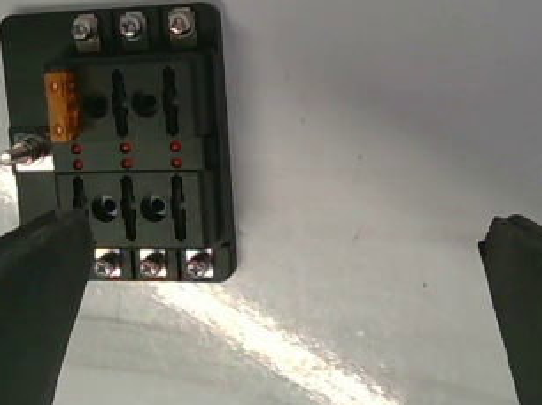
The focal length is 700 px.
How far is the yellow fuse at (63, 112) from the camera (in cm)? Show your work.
Actual span ≈ 2.0 cm
Endpoints: (59, 72), (67, 142)
Span in pixels = sqrt((67 - 59)^2 + (142 - 72)^2) = 70 px
Distance from the camera = focal length * actual span / span in pixels = 700 * 2.0 / 70 = 20.0 cm
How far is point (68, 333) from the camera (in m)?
0.137
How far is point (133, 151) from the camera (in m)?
0.200
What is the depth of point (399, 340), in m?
0.214
